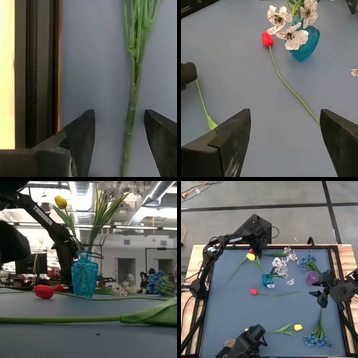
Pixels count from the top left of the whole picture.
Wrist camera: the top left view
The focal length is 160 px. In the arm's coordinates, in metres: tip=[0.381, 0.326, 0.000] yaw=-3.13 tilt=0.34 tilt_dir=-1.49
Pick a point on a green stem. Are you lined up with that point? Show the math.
Green stem: pixel (132, 110)
Spot straight below the gripper: (119, 117)
Offset right in the image ~ 0.008 m
Offset up in the image ~ 0.006 m
Image right, in the arm's axes = (cos(yaw), sin(yaw)) = (cos(-3.13), sin(-3.13)) = (-1.000, -0.012)
Image up, in the arm's axes = (-sin(yaw), cos(yaw)) = (0.012, -1.000)
Move = offset right * image right + offset up * image up = 0.008 * (-1.000, -0.012) + 0.006 * (0.012, -1.000) = (-0.008, -0.006) m
New position = tip + move = (0.381, 0.326) + (-0.008, -0.006) = (0.373, 0.320) m
Length of the move = sqrt((-0.008)**2 + (-0.006)**2) = 0.010 m
Lined up (within 0.02 m)? 0.010 < 0.02, so yes
